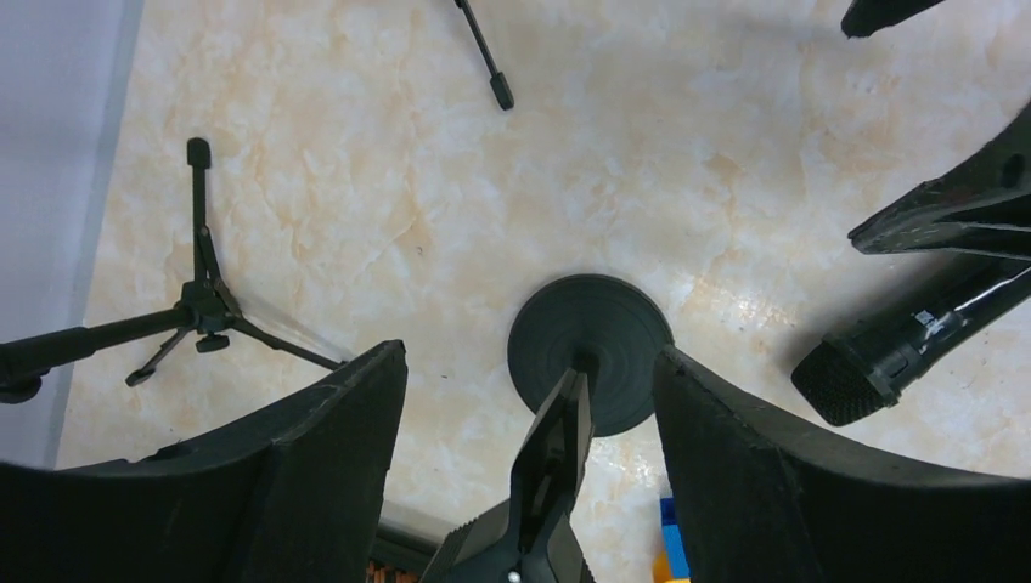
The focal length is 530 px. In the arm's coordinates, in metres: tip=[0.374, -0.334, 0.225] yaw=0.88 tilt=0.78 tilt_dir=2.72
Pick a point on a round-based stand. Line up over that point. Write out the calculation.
Round-based stand: pixel (589, 316)
Going straight down, the gripper lands at: (599, 286)
Gap right in the picture ≈ -0.006 m
Gap up in the picture ≈ -0.019 m
Picture right, in the arm's axes = (cos(yaw), sin(yaw)) = (cos(0.88), sin(0.88)) = (0.637, 0.771)
Picture up, in the arm's axes = (-sin(yaw), cos(yaw)) = (-0.771, 0.637)
Move = gap right × picture right + gap up × picture up = -0.006 × (0.637, 0.771) + (-0.019) × (-0.771, 0.637) = (0.011, -0.017) m
Goal = tip + move = (0.374, -0.334) + (0.011, -0.017) = (0.385, -0.351) m
Length of the move = √(0.011² + (-0.017)²) = 0.02025 m
Lined up before the move (within 0.02 m)? 0.02025 ≥ 0.02, so no
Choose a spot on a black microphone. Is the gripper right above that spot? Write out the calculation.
Black microphone: pixel (854, 375)
Going straight down, the gripper lands at: (599, 286)
Gap right in the picture ≈ 0.140 m
Gap up in the picture ≈ -0.042 m
Picture right, in the arm's axes = (cos(yaw), sin(yaw)) = (cos(0.88), sin(0.88)) = (0.637, 0.771)
Picture up, in the arm's axes = (-sin(yaw), cos(yaw)) = (-0.771, 0.637)
Move = gap right × picture right + gap up × picture up = 0.140 × (0.637, 0.771) + (-0.042) × (-0.771, 0.637) = (0.122, 0.081) m
Goal = tip + move = (0.374, -0.334) + (0.122, 0.081) = (0.496, -0.253) m
Length of the move = √(0.122² + 0.081²) = 0.146 m
Lined up (within 0.02 m)? 0.146 ≥ 0.02, so no
